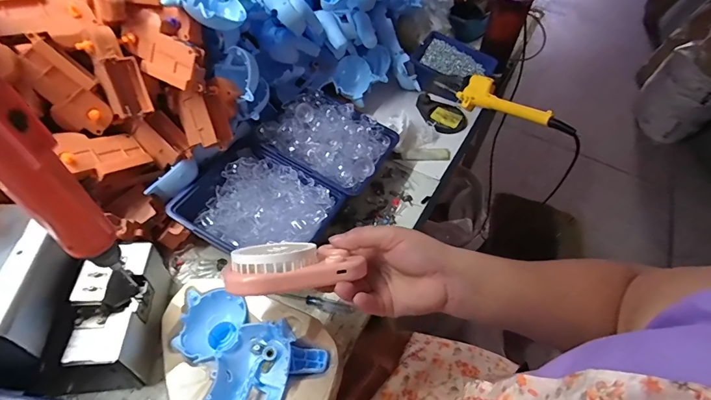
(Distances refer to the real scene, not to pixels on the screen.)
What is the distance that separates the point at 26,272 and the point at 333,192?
0.30 metres

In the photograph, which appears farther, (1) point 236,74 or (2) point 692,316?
(1) point 236,74

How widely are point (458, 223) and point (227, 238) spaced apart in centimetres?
64.2

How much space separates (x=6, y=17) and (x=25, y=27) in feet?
0.05

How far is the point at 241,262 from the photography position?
302 millimetres

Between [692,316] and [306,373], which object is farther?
[306,373]

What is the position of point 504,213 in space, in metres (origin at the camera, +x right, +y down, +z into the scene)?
(0.435, 0.039, 1.117)

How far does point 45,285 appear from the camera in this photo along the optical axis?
0.32m

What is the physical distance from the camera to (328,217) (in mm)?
470

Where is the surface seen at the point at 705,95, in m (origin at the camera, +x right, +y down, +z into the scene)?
(1.360, -0.405, 1.483)

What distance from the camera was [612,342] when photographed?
244 mm

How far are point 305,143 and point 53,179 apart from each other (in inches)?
11.67

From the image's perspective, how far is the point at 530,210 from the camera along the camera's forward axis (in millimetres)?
1093

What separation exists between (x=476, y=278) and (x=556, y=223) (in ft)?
2.97

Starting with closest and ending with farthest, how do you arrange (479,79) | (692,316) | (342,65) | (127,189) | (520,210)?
(692,316) < (127,189) < (479,79) < (342,65) < (520,210)

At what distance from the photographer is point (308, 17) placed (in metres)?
0.54

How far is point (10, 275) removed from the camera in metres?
0.30

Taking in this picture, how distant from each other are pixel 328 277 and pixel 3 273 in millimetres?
258

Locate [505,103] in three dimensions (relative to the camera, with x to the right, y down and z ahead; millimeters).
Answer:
(205, -132, 520)

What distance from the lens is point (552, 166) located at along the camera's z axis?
122.0cm

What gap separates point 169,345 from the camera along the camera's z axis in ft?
1.28

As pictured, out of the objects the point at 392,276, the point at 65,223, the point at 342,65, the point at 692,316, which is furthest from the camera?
the point at 342,65

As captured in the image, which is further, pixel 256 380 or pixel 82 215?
pixel 256 380
